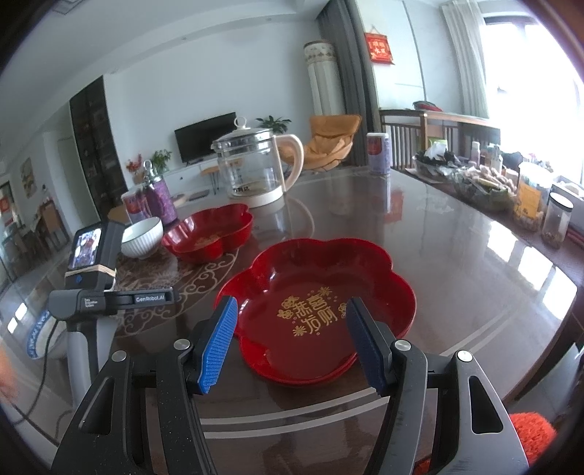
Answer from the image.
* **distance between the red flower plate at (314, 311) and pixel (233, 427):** 14.0 cm.
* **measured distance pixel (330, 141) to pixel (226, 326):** 214.6 cm.
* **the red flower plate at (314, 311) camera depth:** 22.4 cm.
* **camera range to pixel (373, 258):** 23.5 cm.
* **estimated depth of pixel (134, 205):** 50.1 cm.
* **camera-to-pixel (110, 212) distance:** 240.6 cm.
